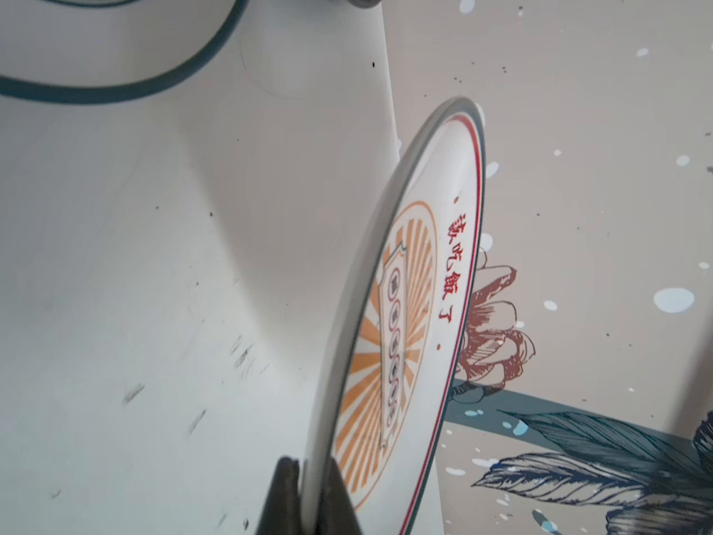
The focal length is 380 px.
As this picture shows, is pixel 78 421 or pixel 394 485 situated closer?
pixel 78 421

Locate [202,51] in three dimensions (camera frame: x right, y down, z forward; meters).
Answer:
(-0.064, -0.084, 0.148)

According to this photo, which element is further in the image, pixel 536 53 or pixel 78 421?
pixel 536 53

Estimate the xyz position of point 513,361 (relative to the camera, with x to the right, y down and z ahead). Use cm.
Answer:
(16.5, 9.4, 44.3)

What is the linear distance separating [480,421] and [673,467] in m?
0.179

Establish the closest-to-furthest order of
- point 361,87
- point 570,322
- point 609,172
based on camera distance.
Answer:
point 361,87, point 609,172, point 570,322

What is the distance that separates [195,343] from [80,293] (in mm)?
57

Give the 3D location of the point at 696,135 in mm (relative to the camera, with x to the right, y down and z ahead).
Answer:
(210, -78, 269)

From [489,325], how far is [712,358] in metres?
0.164

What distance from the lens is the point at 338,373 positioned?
8.2 cm

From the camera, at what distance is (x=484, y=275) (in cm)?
39.4

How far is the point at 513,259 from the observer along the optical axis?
0.372 m

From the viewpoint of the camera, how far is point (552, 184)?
12.62 inches

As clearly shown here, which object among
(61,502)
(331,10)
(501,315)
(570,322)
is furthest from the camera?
(501,315)

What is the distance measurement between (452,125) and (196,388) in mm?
150

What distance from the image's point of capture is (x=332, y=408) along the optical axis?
0.270 ft

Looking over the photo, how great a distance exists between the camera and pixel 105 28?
11.4 centimetres

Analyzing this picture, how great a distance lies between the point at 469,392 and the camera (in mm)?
500

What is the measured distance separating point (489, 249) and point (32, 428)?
13.87 inches

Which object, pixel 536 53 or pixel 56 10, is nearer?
pixel 56 10

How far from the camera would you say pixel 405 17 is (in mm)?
288

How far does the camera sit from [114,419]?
5.39 inches

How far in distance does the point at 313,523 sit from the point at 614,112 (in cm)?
30.6
